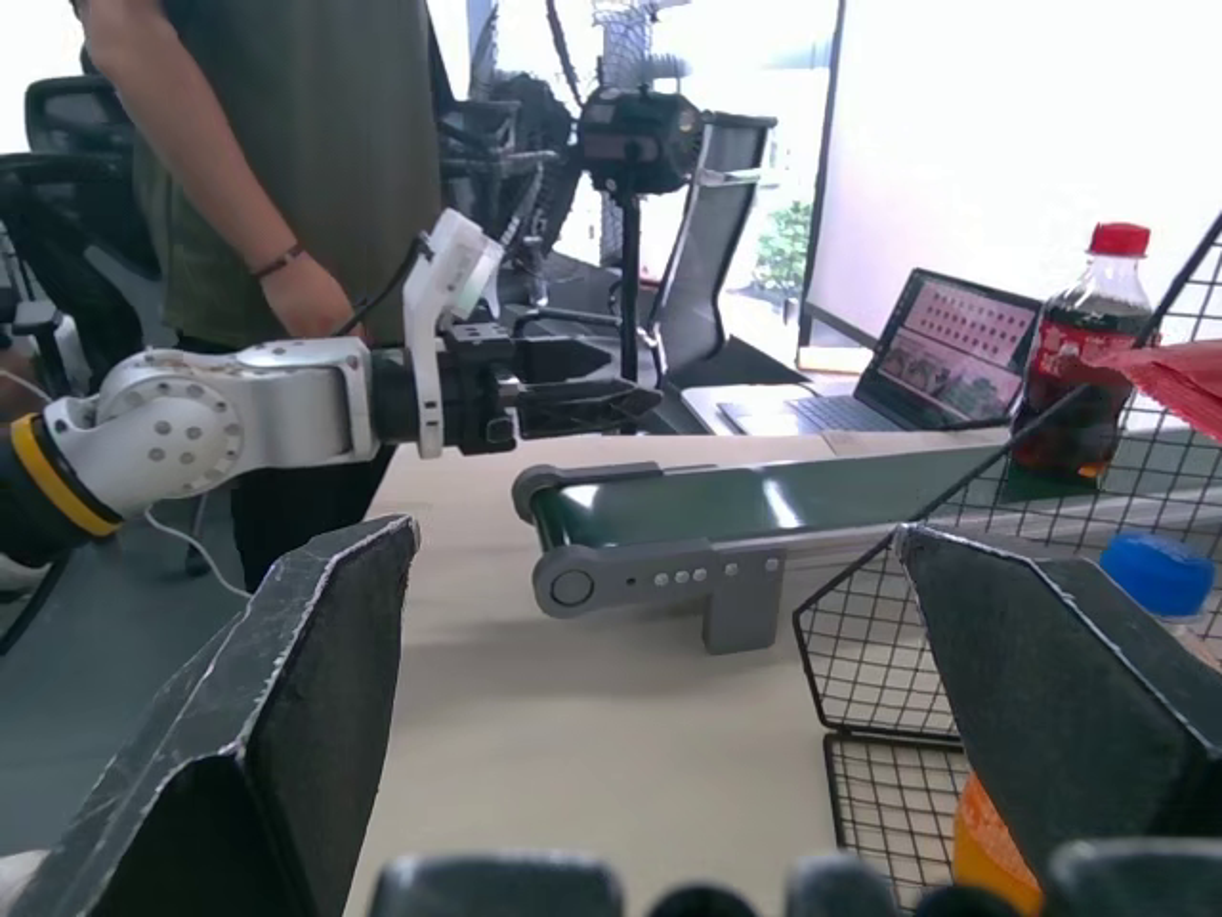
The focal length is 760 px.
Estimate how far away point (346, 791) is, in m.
0.074
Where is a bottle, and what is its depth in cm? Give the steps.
Pixel: (1100, 314)
Edge pixels: (1053, 476), (1119, 224)
Size in pixels = √((1119 - 1053)² + (476 - 224)²) = 260 px
Real size ≈ 16.3 cm
Distance from the camera = focal length × real size / size in pixels = 760 × 16.3 / 260 = 47.6 cm
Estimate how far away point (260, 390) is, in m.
0.336
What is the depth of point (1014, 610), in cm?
7.9
